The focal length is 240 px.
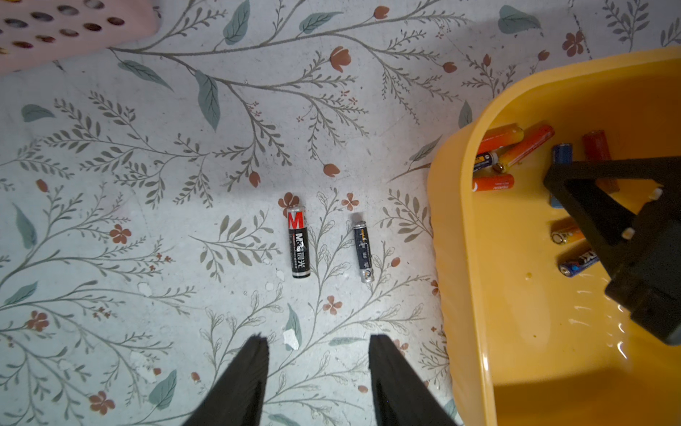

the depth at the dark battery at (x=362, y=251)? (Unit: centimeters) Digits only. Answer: 18.2
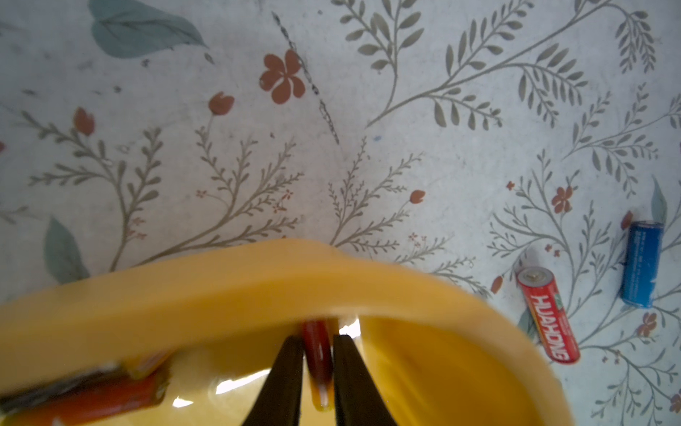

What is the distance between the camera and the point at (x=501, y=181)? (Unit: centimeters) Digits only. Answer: 11.6
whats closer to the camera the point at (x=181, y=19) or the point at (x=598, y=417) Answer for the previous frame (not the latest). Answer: point at (x=181, y=19)
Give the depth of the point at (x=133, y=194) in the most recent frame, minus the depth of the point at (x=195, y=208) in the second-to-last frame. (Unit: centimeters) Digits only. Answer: -9.5
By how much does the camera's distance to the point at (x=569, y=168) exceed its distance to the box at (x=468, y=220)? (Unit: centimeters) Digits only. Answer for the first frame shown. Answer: 5.5
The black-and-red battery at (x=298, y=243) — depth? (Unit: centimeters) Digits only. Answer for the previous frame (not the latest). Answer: 17.3
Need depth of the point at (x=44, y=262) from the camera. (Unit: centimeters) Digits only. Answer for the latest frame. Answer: 7.7
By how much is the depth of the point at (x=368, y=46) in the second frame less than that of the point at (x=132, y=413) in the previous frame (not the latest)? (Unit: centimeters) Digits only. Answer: 9.2
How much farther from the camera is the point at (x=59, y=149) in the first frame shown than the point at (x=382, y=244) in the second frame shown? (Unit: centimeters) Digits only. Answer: 5.9
